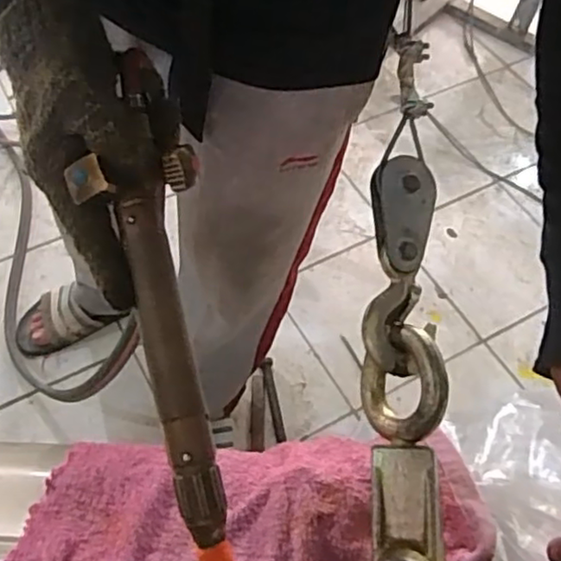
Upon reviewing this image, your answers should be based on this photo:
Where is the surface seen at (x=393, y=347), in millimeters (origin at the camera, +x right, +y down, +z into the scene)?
(69, 41, 412)

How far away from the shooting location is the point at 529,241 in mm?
1543

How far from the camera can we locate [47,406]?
1.184 meters

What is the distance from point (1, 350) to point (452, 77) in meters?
1.321

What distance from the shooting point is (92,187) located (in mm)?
342

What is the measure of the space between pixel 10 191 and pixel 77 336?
1.453 ft

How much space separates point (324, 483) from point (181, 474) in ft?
0.474

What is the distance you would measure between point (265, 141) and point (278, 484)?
27.2 cm

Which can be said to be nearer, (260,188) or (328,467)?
(328,467)

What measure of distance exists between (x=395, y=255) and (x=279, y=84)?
16.0 centimetres

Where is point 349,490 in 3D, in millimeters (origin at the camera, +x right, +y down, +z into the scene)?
(46, 142, 456)

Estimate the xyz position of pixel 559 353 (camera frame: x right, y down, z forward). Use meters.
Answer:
(0.131, 0.034, 0.319)

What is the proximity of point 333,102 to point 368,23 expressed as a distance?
72 mm

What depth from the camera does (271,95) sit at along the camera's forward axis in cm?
51.8

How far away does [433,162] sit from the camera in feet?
5.194

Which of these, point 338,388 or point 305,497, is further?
point 338,388

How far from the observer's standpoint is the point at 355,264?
55.52 inches

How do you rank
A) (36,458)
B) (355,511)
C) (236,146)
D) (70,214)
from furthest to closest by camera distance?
1. (236,146)
2. (36,458)
3. (355,511)
4. (70,214)

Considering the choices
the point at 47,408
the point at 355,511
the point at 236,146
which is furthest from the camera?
the point at 47,408

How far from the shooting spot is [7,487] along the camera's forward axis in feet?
1.546

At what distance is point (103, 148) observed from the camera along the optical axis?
1.107 ft

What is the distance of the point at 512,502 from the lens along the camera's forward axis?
48.0 cm

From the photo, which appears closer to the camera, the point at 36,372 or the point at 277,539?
the point at 277,539
